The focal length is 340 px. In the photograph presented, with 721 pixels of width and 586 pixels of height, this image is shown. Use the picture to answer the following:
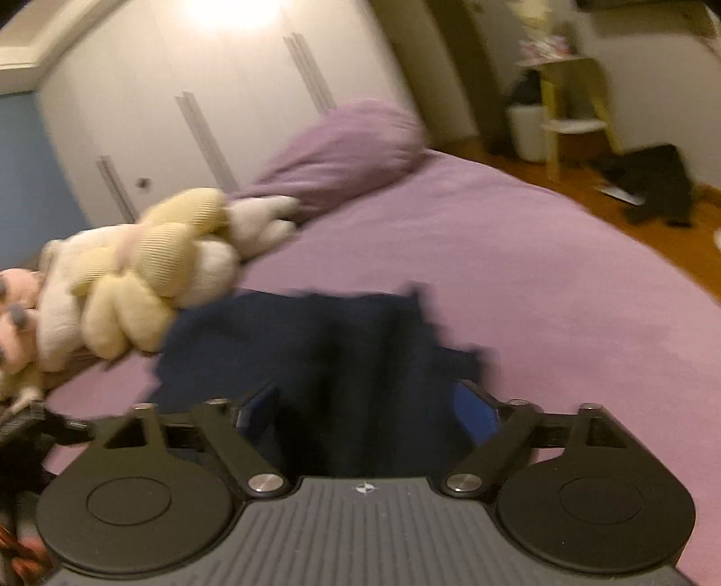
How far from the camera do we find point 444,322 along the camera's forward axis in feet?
1.013

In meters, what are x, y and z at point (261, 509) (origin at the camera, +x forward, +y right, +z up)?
(0.049, -0.018, -0.035)

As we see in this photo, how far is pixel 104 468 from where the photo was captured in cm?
4.8

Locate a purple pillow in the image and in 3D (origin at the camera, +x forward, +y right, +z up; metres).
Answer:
[347, 144], at (0.742, -0.045, 0.392)

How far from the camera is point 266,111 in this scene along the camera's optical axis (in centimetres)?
176.1

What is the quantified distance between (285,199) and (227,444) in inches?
30.58

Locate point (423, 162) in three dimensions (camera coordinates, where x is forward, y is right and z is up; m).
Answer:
(0.847, 0.159, 0.393)

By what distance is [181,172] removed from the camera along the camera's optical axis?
6.136 ft

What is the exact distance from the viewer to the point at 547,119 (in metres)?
1.476

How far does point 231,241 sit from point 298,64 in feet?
5.281

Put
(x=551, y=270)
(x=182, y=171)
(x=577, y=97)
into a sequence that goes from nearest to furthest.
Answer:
(x=551, y=270), (x=577, y=97), (x=182, y=171)

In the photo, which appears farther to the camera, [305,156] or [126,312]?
[305,156]

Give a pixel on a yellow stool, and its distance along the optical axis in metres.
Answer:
[575,127], 1.411 metres

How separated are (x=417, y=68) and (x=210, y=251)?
133.95 inches

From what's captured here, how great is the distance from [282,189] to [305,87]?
4.604 ft

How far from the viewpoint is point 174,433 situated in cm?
7.7

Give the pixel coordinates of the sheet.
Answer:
(540,270)

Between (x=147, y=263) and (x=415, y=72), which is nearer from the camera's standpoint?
(x=147, y=263)

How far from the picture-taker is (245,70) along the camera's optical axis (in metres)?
1.587

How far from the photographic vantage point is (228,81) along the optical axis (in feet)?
5.276
